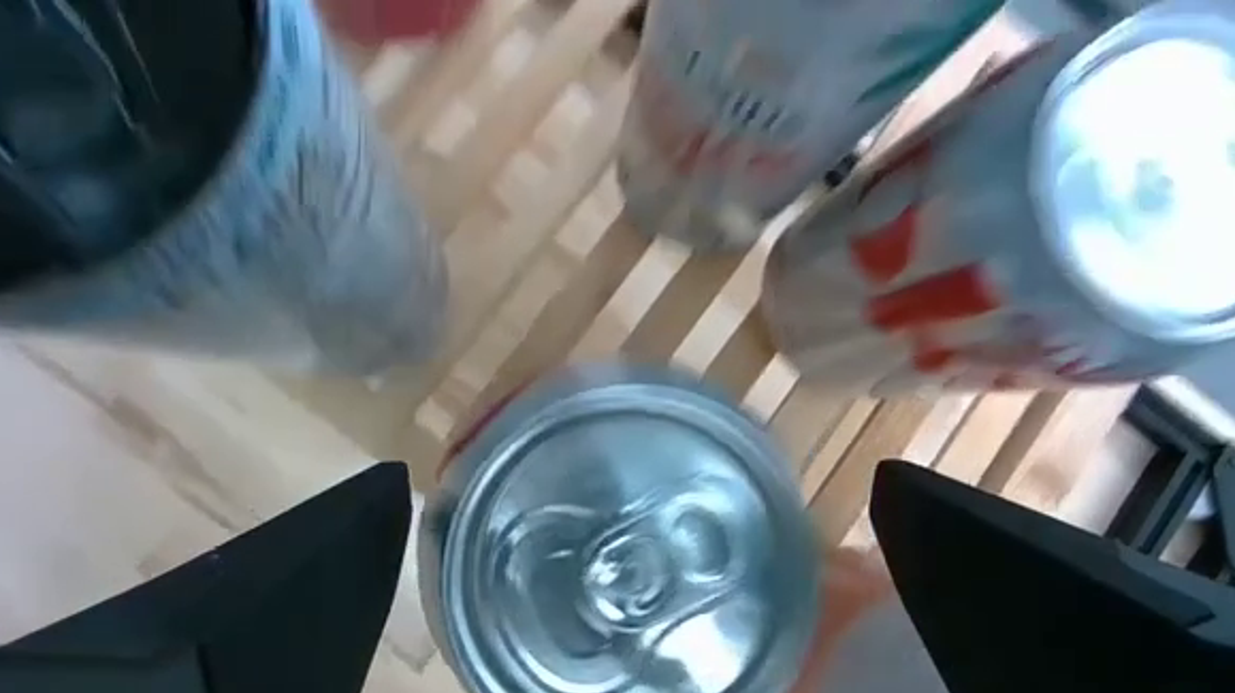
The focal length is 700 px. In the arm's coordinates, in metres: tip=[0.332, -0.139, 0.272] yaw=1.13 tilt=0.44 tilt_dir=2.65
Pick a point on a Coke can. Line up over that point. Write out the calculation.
Coke can: pixel (1044, 254)
Where the gripper would land: (658, 495)
Error right in the image ≈ 0.061 m
Error up in the image ≈ 0.038 m
Image right, in the arm's axes = (cos(yaw), sin(yaw)) = (cos(1.13), sin(1.13)) = (0.427, 0.904)
Image up, in the arm's axes = (-sin(yaw), cos(yaw)) = (-0.904, 0.427)
Move = error right · image right + error up · image up = 0.061 · (0.427, 0.904) + 0.038 · (-0.904, 0.427) = (-0.008, 0.071) m
New position = tip + move = (0.332, -0.139) + (-0.008, 0.071) = (0.324, -0.068) m
Length of the move = √((-0.008)² + 0.071²) = 0.071 m
Lined up before moving (within 0.02 m)? 0.071 ≥ 0.02, so no
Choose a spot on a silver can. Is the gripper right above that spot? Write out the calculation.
Silver can: pixel (621, 555)
Where the gripper would land: (658, 495)
Error right in the image ≈ -0.006 m
Error up in the image ≈ -0.007 m
Image right, in the arm's axes = (cos(yaw), sin(yaw)) = (cos(1.13), sin(1.13)) = (0.427, 0.904)
Image up, in the arm's axes = (-sin(yaw), cos(yaw)) = (-0.904, 0.427)
Move = error right · image right + error up · image up = -0.006 · (0.427, 0.904) + (-0.007) · (-0.904, 0.427) = (0.004, -0.008) m
New position = tip + move = (0.332, -0.139) + (0.004, -0.008) = (0.336, -0.147) m
Length of the move = √(0.004² + (-0.008)²) = 0.009 m
Lined up (within 0.02 m)? 0.009 < 0.02, so yes
